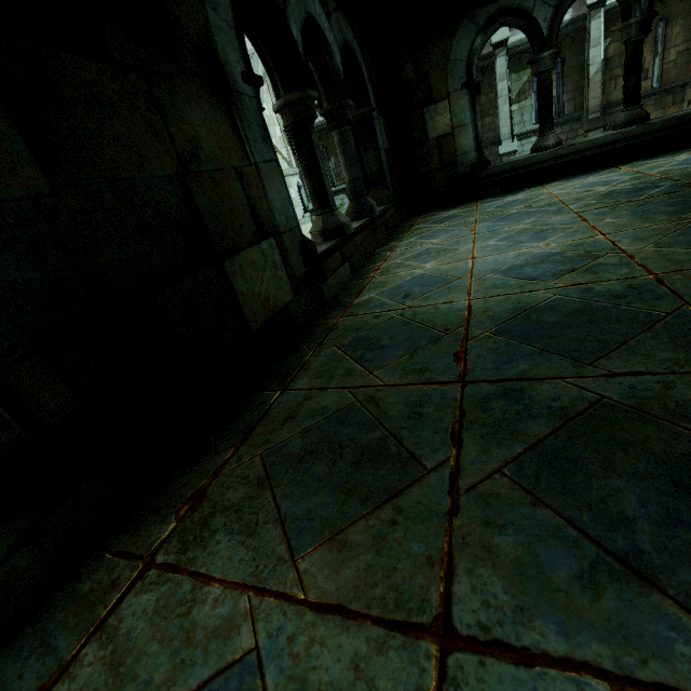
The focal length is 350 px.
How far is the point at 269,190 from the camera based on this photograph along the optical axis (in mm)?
2215

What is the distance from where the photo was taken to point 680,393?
1.04 meters

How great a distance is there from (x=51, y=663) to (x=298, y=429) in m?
0.89

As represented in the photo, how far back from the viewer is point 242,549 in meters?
0.98

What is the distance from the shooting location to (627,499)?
0.81m

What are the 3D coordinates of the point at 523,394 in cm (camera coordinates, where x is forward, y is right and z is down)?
(122, 63, 17)

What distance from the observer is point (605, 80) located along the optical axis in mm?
15445

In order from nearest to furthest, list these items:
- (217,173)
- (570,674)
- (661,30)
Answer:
(570,674) → (217,173) → (661,30)

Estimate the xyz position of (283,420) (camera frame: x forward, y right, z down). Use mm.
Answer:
(1501, -270, 326)

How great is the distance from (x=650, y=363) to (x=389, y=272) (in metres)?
2.17

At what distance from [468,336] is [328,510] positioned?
1082mm

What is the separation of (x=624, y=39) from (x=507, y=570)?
20.6 ft

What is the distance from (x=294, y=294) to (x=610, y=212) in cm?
271

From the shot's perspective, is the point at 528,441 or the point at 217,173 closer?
the point at 528,441

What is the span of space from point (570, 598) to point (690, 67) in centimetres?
2295

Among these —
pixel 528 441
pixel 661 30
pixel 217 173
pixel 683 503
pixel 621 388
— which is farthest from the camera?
pixel 661 30

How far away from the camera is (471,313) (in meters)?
1.91

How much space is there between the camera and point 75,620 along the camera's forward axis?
93cm

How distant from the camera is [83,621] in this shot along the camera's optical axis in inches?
36.4

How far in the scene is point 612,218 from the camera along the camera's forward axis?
8.86 ft

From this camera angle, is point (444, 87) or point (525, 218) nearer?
point (525, 218)

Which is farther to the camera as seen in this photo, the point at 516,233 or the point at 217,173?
the point at 516,233

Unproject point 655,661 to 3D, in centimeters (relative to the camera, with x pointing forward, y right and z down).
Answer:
(57, 51, 52)
